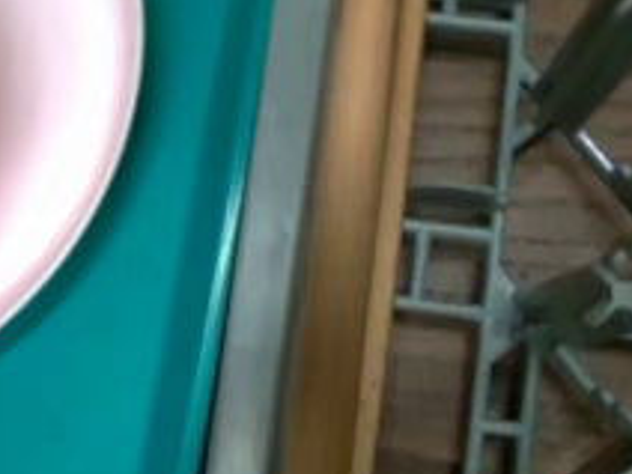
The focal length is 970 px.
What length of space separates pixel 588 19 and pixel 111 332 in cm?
13.8

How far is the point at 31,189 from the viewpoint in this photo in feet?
0.81

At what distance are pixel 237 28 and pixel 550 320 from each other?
0.376 ft

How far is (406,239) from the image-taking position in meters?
0.24

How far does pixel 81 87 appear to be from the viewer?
0.25 m

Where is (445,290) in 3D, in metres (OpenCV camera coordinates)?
(0.032, 0.013, 0.241)

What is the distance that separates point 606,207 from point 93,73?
0.13 metres

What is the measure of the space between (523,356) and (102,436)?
4.19 inches

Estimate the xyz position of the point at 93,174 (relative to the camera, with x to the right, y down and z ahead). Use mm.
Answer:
(-56, -16, 242)

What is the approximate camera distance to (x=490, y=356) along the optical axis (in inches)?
9.03

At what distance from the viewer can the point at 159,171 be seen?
253mm

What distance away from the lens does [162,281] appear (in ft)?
0.82

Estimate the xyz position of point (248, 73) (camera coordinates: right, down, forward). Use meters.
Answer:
(-0.017, -0.041, 0.243)

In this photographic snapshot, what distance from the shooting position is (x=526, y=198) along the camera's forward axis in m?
0.25

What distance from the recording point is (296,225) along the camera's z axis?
15.2 cm

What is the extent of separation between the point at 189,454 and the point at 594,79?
0.412 feet

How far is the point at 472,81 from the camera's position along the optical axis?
0.821 feet
